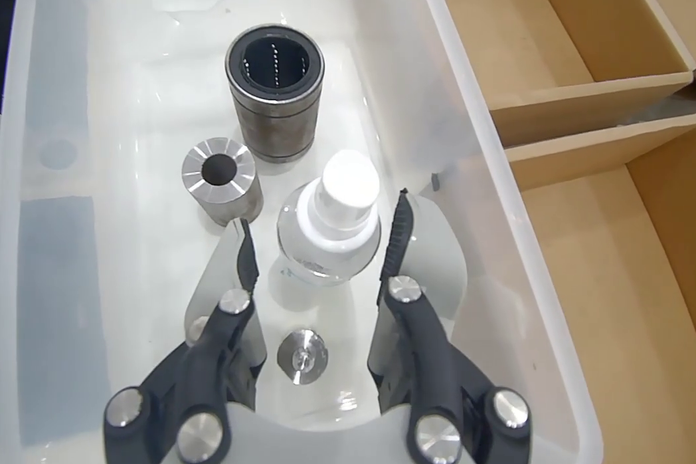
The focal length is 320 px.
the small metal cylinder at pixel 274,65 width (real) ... 47 millimetres
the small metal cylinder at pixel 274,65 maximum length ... 79 millimetres
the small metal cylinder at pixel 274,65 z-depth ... 182 millimetres
